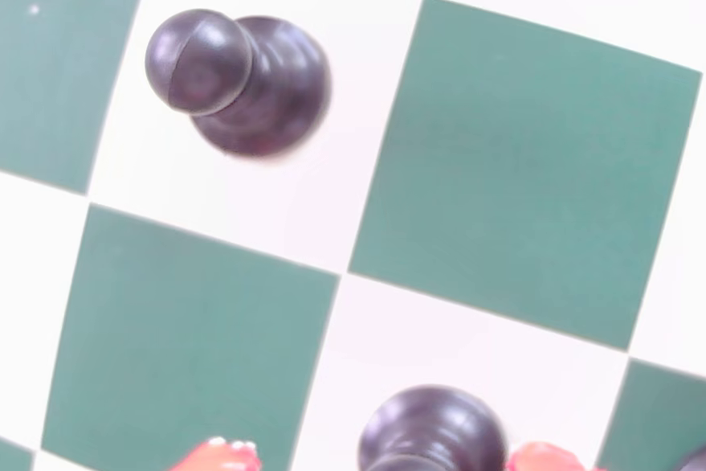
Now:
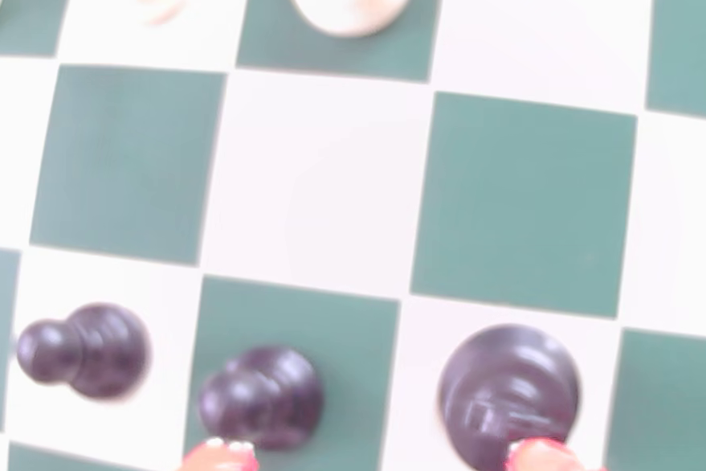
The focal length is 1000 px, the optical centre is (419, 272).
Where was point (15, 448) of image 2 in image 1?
[96, 215]
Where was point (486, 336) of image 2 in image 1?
out of view
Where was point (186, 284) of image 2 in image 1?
[396, 9]
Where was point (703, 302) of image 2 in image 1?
out of view
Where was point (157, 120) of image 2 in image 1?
out of view
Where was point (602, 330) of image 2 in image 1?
out of view
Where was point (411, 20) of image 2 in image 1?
out of view
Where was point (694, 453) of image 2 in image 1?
out of view
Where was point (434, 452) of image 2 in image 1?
out of view
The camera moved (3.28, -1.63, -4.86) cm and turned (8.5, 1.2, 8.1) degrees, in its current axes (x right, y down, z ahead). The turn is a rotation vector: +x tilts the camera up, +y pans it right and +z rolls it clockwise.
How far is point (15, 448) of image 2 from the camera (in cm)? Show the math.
Match in image 1: (96, 215)
Lens distortion: too large to triangulate
Estimated depth ≈ 17.7 cm
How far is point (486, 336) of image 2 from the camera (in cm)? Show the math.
Match in image 1: out of view, so can't triangulate
Estimated depth ≈ 16.7 cm
